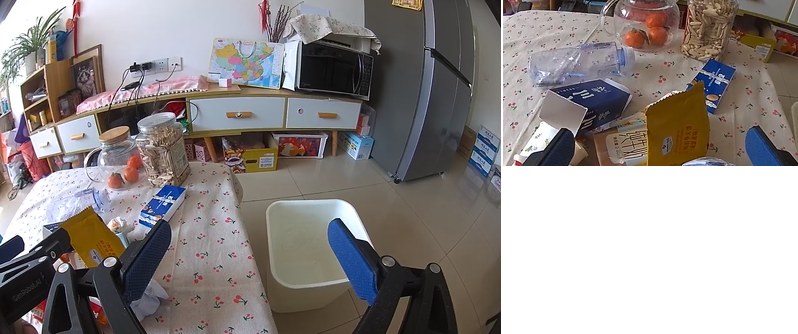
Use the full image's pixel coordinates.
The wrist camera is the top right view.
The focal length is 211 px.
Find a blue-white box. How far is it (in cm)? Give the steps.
Position in the image: (716, 82)
Edge pixels: (695, 76), (724, 91)
Size in pixels = √((724 - 695)² + (91 - 76)²) = 33 px
Real size ≈ 5.6 cm
Distance from the camera = focal length × real size / size in pixels = 211 × 5.6 / 33 = 35.8 cm
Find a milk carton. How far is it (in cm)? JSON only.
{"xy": [620, 150], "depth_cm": 22.1}
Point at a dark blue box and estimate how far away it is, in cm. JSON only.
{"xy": [593, 102], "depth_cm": 22.2}
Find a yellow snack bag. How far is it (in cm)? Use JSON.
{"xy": [678, 136], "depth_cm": 20.5}
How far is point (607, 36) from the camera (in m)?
0.45
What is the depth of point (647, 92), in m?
0.34
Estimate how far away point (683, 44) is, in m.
0.42
